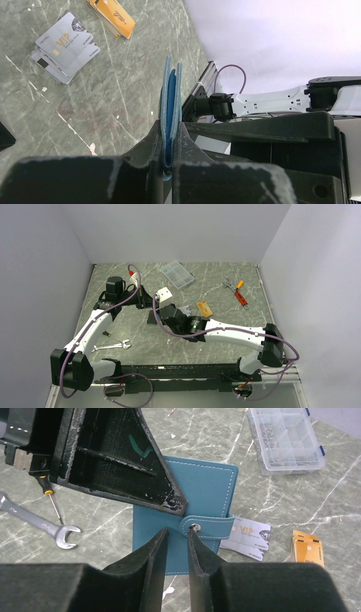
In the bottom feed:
### Side offset from my fingertips to the teal card holder seen at [200, 489]?
Right 0.7 in.

### How far is the spanner seen at [43, 525] from where the fingertips are?
13.9 in.

### if the hand moves 0.4 in straight ahead, does it still fall short of the teal card holder seen at [200, 489]
Yes or no?
Yes.

